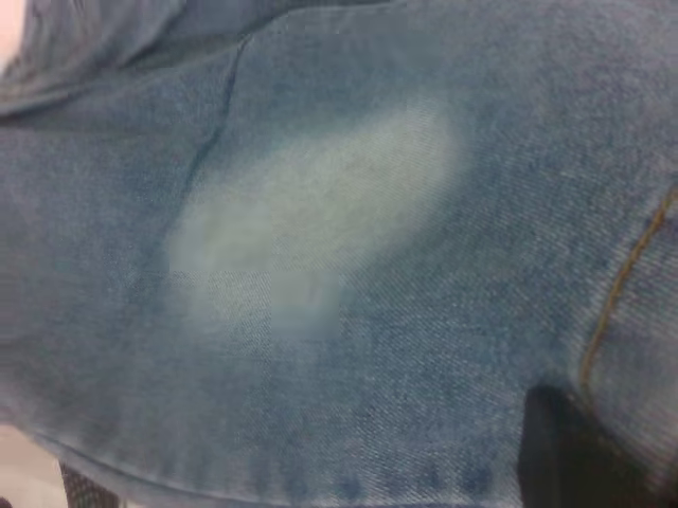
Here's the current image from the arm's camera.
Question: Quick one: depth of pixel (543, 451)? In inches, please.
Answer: 4.1 in

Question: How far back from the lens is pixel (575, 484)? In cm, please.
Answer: 9.0 cm

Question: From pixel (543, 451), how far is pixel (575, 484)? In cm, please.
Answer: 1.5 cm

